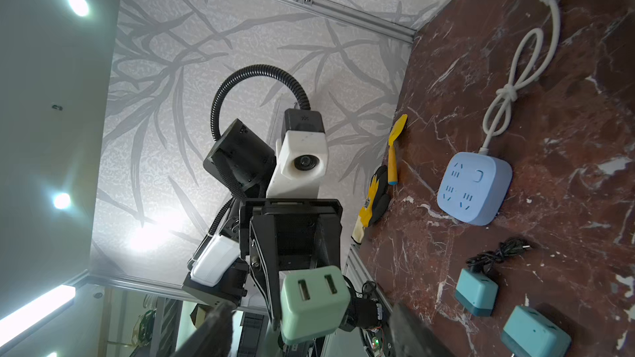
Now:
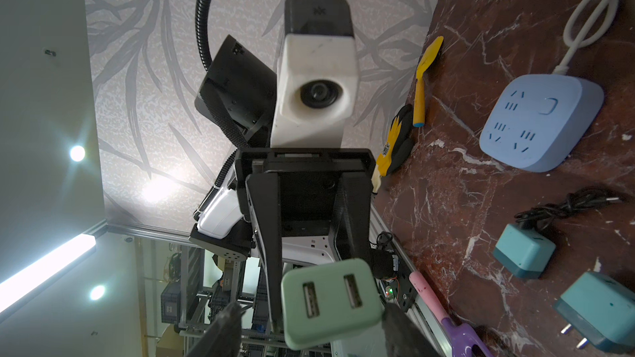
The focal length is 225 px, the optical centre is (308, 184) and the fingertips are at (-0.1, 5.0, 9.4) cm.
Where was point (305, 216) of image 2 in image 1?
[291, 251]
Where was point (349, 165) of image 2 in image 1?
[324, 209]
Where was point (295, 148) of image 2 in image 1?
[285, 198]
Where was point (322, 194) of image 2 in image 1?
[306, 231]
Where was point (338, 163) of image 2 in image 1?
[316, 208]
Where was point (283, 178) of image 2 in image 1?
[277, 218]
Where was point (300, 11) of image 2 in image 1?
[294, 118]
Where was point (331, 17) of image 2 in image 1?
[312, 121]
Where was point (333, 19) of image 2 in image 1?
[313, 123]
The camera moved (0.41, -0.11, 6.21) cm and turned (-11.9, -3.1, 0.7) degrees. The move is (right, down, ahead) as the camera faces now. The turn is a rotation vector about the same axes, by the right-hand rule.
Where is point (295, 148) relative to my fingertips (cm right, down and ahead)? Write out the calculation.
Match in image 1: (285, 198)
Lens distortion: small, but non-square pixels can throw off triangulation
Estimated depth ≈ 15.6 cm
Right of the camera ≈ -0.9 cm
Down from the camera ≈ -2.3 cm
Offset = (right, down, depth) − fingertips = (-0.9, -2.3, 15.6) − (-0.1, 5.0, 9.4) = (-0.8, -7.3, 6.2) cm
Between the fingers? no
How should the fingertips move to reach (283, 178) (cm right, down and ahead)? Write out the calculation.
Match in image 1: (277, 218)
Lens distortion: small
Without the rotation = (277, 218) rotated by (11.9, 3.1, -0.7) degrees = (290, 171)
Shift in x = 290 − 283 = 7 px, too small to triangulate
Estimated depth ≈ 14.9 cm
Right of the camera = (x − centre x) × depth ÷ focal length = (283 − 308) × 14.9 ÷ 225 = -1.7 cm
Down from the camera = (y − centre y) × depth ÷ focal length = (178 − 184) × 14.9 ÷ 225 = -0.4 cm
Offset = (right, down, depth) − fingertips = (-1.7, -0.4, 14.9) − (-0.1, 5.0, 9.4) = (-1.6, -5.4, 5.5) cm
Between the fingers? no
